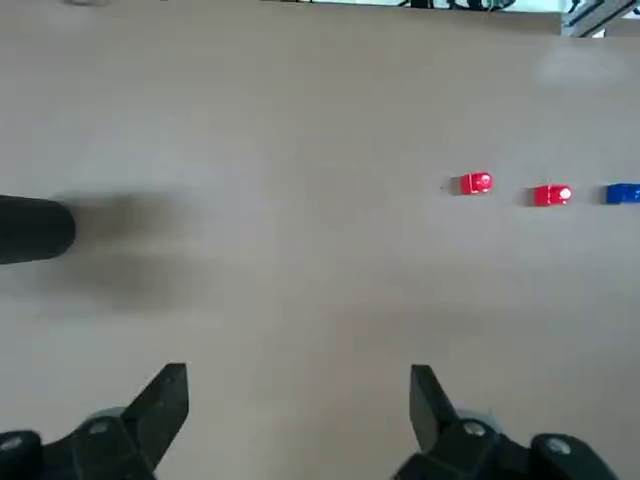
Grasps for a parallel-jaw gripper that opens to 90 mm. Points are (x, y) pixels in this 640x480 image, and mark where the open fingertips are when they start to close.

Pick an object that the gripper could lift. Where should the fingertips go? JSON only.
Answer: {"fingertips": [[470, 167], [477, 199]]}

